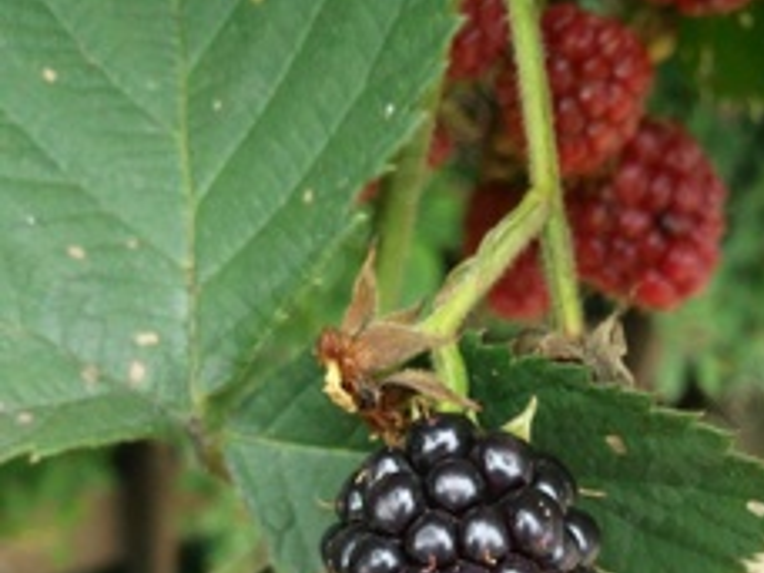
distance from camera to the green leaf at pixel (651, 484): 7 in.
